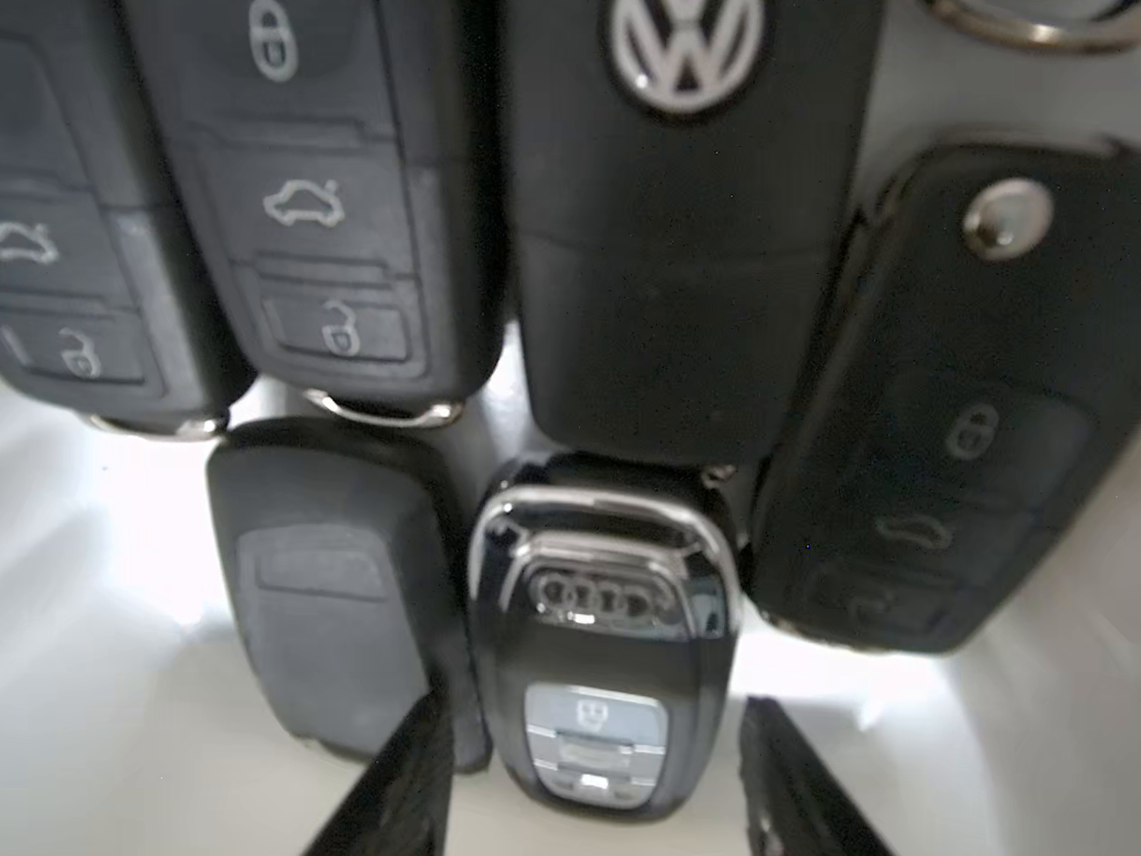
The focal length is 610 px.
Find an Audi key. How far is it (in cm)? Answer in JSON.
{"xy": [604, 633], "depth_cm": 8.4}
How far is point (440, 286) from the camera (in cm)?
6.3
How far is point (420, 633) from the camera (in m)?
0.089
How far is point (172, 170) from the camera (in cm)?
6.1
